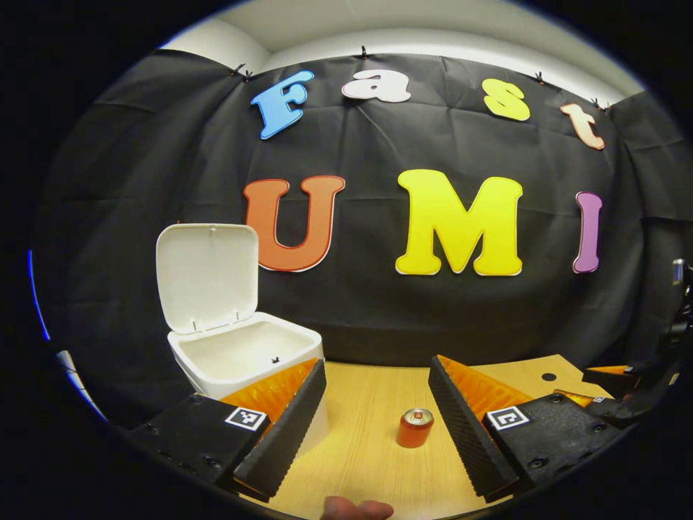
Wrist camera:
Comparing how far the bin at (248, 361) and point (406, 237) are from the camera, the nearer is the bin at (248, 361).
Comparing how far point (232, 256) and point (308, 252) are from the camera, the nearer is point (232, 256).
Comparing how far point (287, 183) and point (424, 193) are from the camera, the nearer is point (424, 193).
